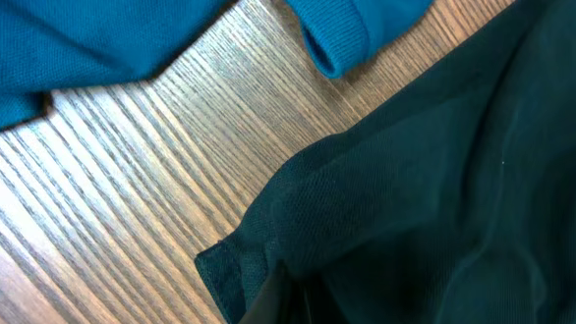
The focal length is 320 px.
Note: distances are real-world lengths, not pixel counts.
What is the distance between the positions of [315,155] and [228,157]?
0.130ft

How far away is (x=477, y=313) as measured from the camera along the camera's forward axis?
16.3 cm

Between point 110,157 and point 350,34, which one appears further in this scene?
point 110,157

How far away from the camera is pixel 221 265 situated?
0.15 meters

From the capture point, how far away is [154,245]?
150 mm

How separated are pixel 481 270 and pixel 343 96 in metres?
0.12

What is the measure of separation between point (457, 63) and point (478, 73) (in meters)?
0.01

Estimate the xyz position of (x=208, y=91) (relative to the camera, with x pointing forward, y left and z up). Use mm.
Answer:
(144, 35, 32)

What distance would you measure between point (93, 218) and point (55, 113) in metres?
0.05

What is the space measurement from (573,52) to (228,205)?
18.0cm

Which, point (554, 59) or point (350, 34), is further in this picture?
point (554, 59)

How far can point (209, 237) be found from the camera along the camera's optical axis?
0.15 meters

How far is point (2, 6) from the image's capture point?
0.409 feet

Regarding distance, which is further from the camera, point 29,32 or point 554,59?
point 554,59

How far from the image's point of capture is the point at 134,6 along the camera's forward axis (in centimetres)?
13.0

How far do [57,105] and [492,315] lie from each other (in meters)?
0.23

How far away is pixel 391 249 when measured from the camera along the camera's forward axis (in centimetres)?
15.3

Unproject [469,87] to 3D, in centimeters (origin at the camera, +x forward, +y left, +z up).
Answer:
(14.8, -8.7, 3.5)

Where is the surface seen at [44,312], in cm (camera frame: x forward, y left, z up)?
(15.1, 11.3, -7.0)

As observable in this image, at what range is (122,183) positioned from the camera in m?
0.15

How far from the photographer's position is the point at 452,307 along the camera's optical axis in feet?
0.53
